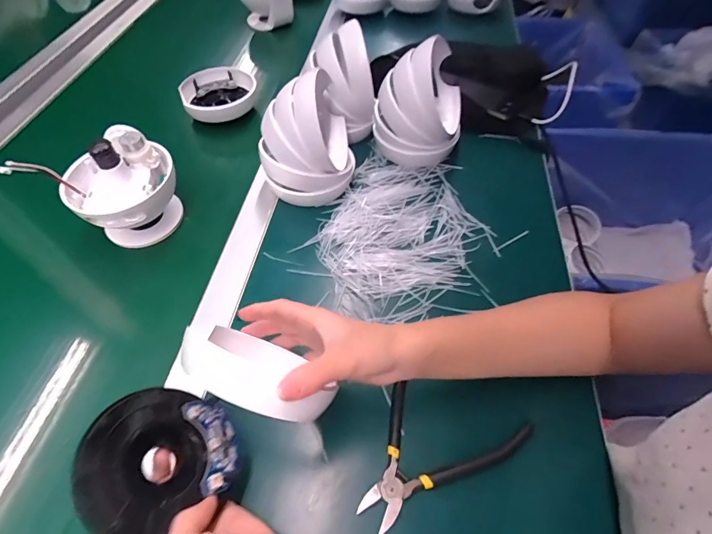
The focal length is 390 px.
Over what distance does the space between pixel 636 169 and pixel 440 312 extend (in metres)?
0.774

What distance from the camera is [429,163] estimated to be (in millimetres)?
533

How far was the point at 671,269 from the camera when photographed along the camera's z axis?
1.024 metres

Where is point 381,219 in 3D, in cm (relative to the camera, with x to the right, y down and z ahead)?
(2.9, -5.8, 48.3)

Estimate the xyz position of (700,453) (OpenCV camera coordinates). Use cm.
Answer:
(17.9, 9.8, 21.4)

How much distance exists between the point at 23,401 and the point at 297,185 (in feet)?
1.940

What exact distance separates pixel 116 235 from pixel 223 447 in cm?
30.5

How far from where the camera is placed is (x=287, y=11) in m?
0.785

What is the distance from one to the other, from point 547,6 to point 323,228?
132.4 cm

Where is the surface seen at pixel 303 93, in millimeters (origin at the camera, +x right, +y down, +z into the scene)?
(-58, -187, 420)

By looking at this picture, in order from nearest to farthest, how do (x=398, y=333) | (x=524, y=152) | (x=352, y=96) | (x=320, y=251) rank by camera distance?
(x=398, y=333) < (x=320, y=251) < (x=352, y=96) < (x=524, y=152)

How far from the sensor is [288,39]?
0.821 meters

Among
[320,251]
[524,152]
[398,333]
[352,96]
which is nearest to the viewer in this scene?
[398,333]

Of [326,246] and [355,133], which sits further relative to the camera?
[355,133]

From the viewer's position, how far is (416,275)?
1.420ft

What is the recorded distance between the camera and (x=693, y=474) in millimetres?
215

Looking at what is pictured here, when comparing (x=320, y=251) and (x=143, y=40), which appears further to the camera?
(x=143, y=40)

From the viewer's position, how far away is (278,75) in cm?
86.0

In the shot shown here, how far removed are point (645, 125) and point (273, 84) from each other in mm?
1407

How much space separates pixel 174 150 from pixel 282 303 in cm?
99.1

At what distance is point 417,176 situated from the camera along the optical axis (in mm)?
529

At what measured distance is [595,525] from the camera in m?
0.318
